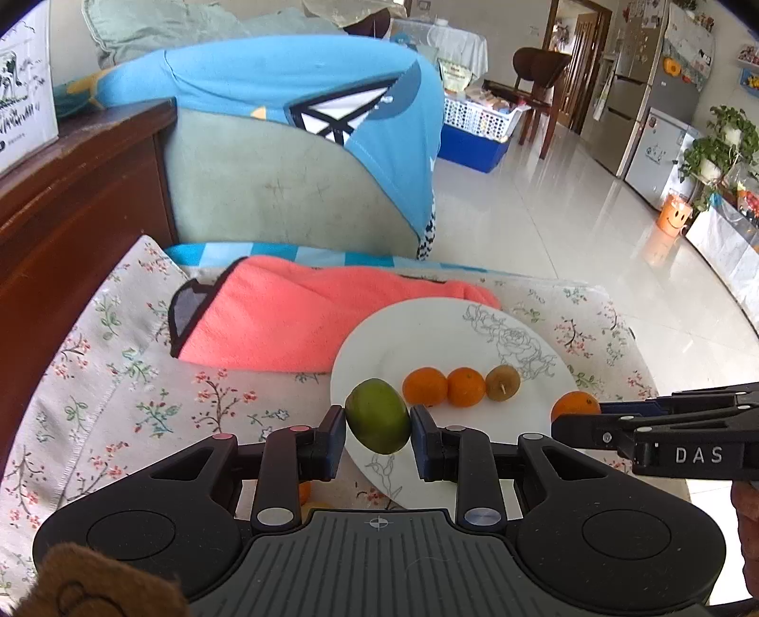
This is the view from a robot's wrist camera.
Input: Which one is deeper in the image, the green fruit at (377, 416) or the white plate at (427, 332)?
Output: the white plate
